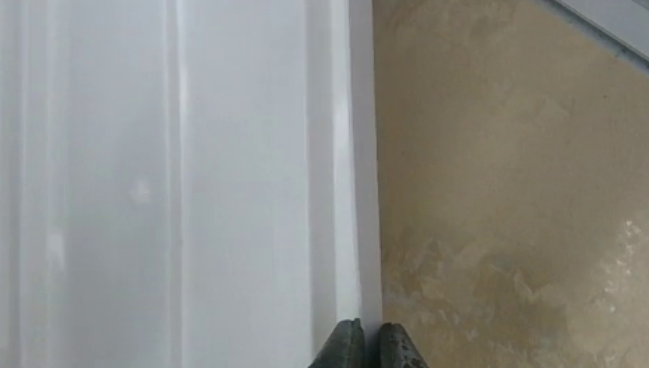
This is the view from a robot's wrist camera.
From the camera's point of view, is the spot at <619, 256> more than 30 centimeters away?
no
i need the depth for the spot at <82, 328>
23.3 centimeters
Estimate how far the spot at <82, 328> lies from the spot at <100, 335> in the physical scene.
1.1 centimeters
